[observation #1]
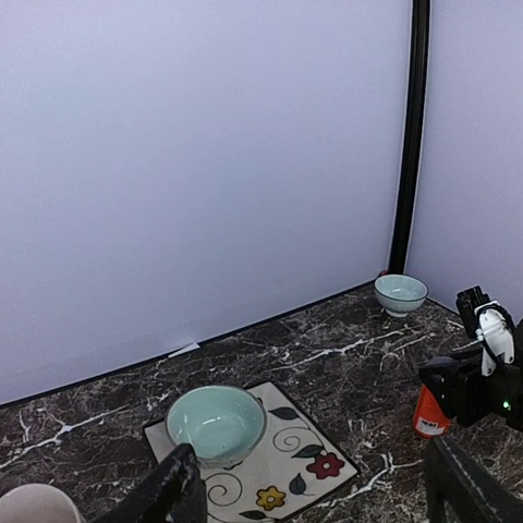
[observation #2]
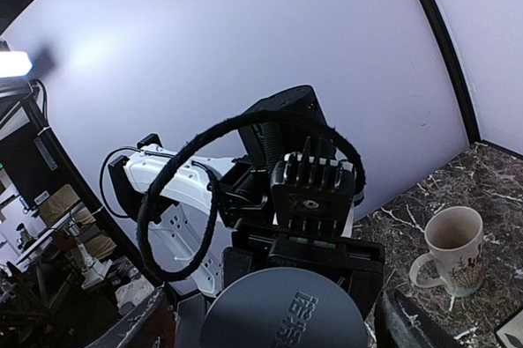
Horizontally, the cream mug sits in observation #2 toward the right.
